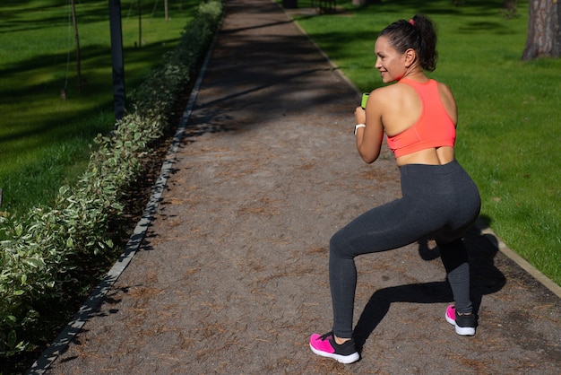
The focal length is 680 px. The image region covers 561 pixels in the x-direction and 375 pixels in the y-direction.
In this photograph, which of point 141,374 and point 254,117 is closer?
point 141,374

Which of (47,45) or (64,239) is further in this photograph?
(47,45)

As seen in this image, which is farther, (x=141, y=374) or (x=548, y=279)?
(x=548, y=279)

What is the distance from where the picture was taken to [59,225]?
214 inches

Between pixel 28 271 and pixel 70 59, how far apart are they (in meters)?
13.9

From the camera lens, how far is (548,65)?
15883 mm

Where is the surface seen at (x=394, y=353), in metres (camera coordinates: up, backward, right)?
(-1.07, -4.42, 0.74)

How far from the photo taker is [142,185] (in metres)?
8.00

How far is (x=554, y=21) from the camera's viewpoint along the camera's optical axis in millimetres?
16109

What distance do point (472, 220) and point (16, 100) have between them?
35.4 ft

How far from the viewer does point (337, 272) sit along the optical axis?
3998 millimetres

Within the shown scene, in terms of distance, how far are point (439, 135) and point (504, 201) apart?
12.7 ft

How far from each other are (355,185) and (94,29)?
1938 centimetres

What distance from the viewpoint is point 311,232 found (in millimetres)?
6504

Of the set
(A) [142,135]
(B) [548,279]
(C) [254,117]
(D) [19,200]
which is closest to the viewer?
(B) [548,279]

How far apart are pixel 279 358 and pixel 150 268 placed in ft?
5.91

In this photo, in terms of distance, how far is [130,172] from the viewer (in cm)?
738

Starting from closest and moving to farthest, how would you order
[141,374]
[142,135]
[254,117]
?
[141,374] → [142,135] → [254,117]

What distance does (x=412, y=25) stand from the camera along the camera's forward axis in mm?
3742

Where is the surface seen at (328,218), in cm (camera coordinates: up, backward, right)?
(-31, -685, 48)

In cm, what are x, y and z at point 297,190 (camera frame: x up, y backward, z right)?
(-4, -767, 19)

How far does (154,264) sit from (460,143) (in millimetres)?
5411

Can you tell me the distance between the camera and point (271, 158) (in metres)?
8.95
